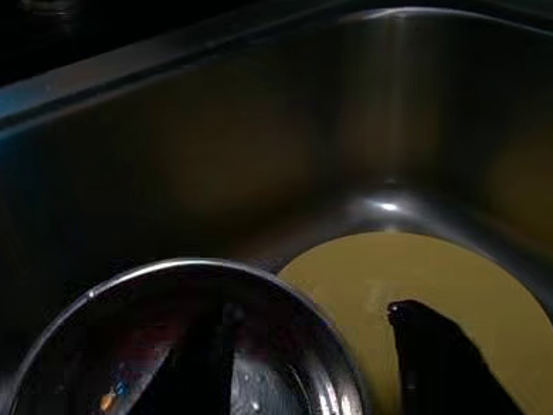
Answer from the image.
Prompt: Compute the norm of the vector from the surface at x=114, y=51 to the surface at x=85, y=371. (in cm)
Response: Close to 19.6cm.

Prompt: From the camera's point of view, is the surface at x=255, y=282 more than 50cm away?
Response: No

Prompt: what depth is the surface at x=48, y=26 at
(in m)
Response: It's roughly 0.375m from the lens.

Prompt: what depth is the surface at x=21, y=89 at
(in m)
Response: It's roughly 0.336m from the lens.

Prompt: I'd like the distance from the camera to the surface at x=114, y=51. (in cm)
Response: Depth: 36.4cm.

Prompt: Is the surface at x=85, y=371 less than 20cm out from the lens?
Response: No

